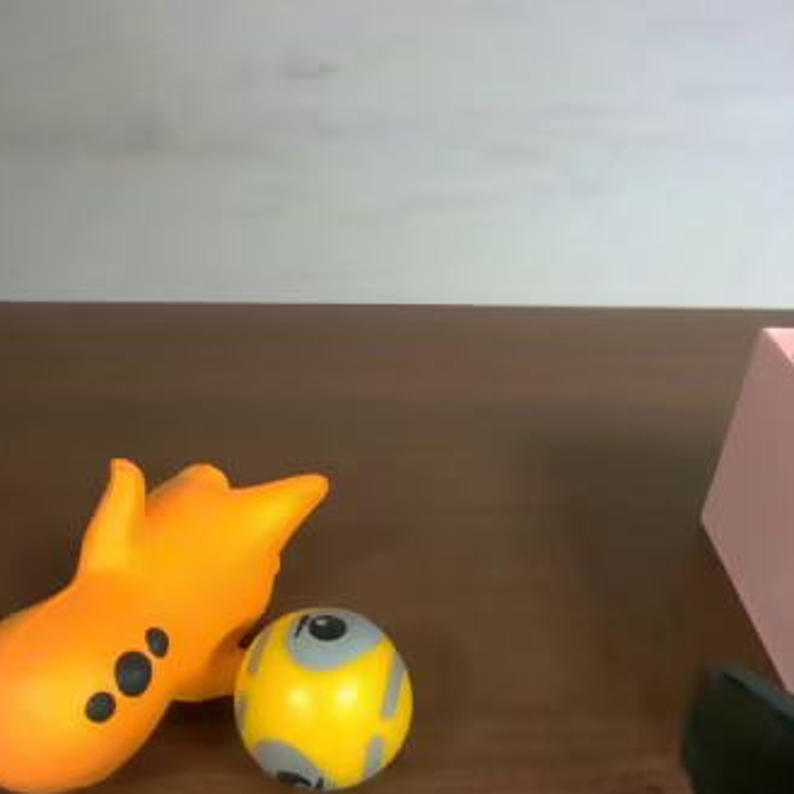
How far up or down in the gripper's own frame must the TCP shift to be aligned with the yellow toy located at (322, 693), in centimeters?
10.5 cm down.

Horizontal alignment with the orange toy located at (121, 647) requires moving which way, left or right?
Left.

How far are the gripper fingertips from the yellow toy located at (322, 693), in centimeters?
15.2 cm.

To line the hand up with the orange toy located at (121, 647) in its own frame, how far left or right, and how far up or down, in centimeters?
6.1 cm to the left and 9.6 cm down.

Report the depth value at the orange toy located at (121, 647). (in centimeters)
24.4 cm.

